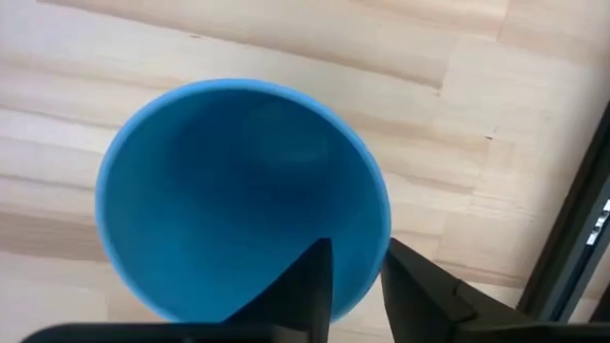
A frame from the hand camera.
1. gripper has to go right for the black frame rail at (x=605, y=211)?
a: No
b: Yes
b
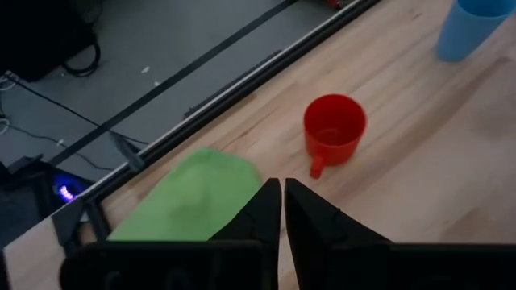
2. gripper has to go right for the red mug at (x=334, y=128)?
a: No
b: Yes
b
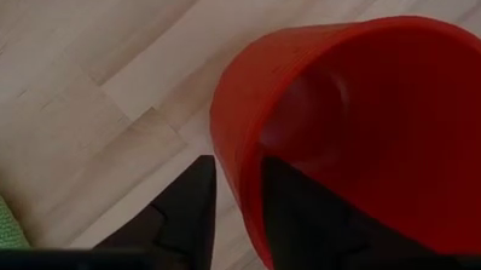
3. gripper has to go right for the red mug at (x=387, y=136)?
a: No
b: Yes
b
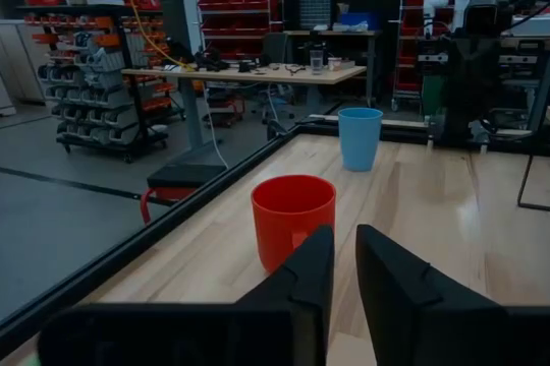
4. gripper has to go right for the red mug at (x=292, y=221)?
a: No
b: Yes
a
